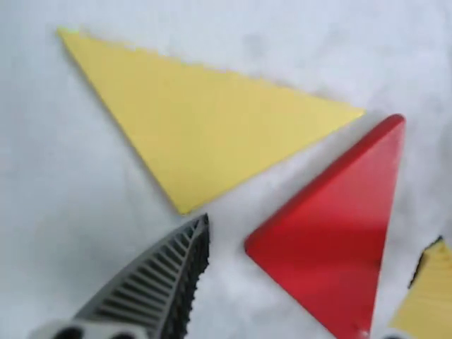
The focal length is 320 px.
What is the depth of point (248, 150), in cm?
10.4
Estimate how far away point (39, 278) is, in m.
0.126
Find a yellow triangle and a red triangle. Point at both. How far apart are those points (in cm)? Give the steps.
Yellow triangle: pixel (206, 128), depth ≈ 10.2 cm
Red triangle: pixel (319, 247), depth ≈ 11.6 cm
Gap across the image ≈ 5.8 cm
Depth gap = 11.6 - 10.2 = 1.4 cm
Distance = sqrt(gap across the image^2 + depth gap^2) = sqrt(5.8^2 + 1.4^2) = 6.0 cm
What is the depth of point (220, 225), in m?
0.119
